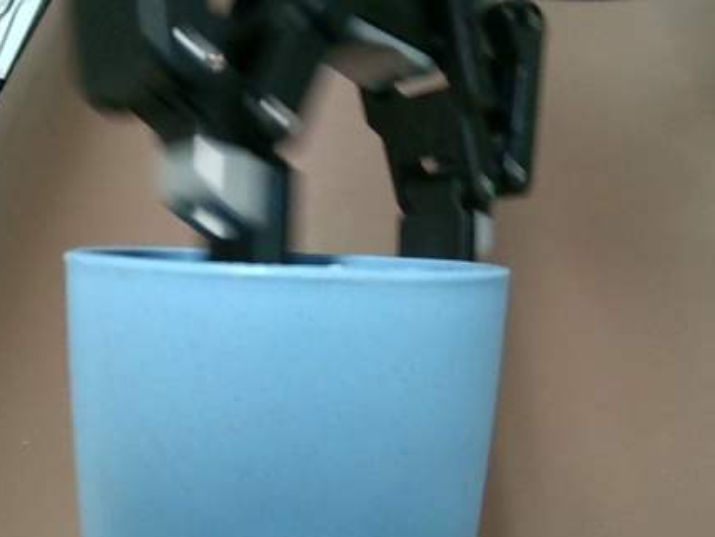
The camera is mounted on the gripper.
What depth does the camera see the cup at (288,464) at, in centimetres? Estimated at 9 cm.
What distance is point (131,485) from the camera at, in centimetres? Its depth is about 9 cm.
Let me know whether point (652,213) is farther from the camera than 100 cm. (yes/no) No.
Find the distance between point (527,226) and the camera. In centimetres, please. That's 62 cm.
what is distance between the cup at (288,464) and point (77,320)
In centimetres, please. About 4 cm apart.
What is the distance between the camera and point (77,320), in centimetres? Somewhere near 9 cm.
